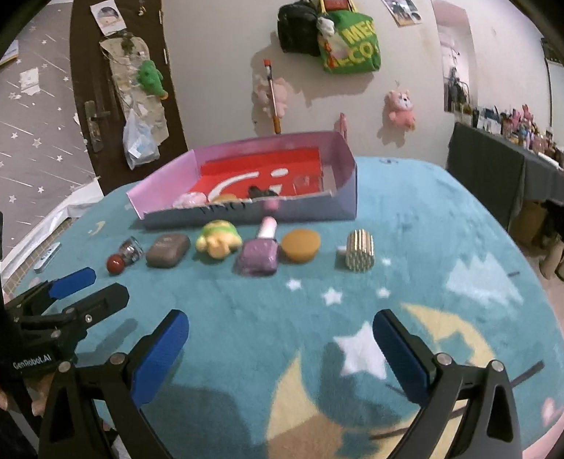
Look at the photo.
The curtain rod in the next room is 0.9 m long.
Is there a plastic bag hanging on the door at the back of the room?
Yes, there is.
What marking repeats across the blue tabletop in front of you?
The blue tabletop is decorated with star shapes, many of them white.
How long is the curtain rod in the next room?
The curtain rod in the next room is 0.9 m long.
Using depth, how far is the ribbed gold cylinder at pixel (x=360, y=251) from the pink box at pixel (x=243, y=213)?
14.4 centimetres
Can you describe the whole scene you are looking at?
You are looking across a blue table decorated with stars, with a row of small objects set out in front of an open pink box with a red interior. Behind it are a pale wall with bags and a pink plush toy hanging on it, a dark door on the left and a cluttered dark table on the right. Black gripper parts with blue pads show at the lower edges of the view.
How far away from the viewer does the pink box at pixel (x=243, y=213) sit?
26.1 centimetres
